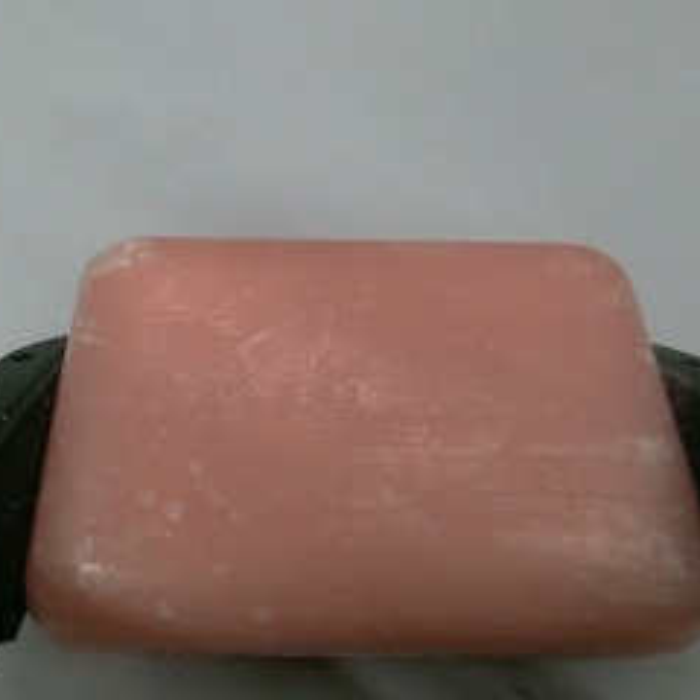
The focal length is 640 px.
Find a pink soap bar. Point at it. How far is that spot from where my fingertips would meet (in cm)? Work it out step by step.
Where the fingertips would meet: pixel (343, 386), depth ≈ 11.2 cm
Pink soap bar: pixel (366, 459), depth ≈ 6.7 cm
Ahead = object depth - fingertip depth = 6.7 - 11.2 = -4.5 cm
Right of the fingertips ≈ -0.1 cm
Down from the fingertips ≈ 0.5 cm
Straight-line distance = √(ahead² + right² + down²) = √((-4.5)² + (-0.1)² + 0.5²) = 4.5 cm
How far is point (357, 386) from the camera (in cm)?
7.1
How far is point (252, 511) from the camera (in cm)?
6.4
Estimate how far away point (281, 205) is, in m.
0.13
